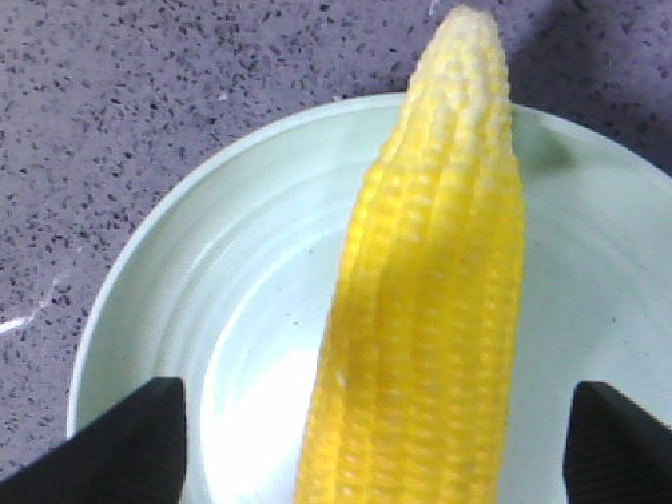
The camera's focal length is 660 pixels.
Prompt: distance left right from fingers to the corn (centimeters)?
Response: 0.4 centimeters right

Prompt: In the approach direction, what's the distance between the fingertips and the corn (centimeters)?
Response: 1.3 centimeters

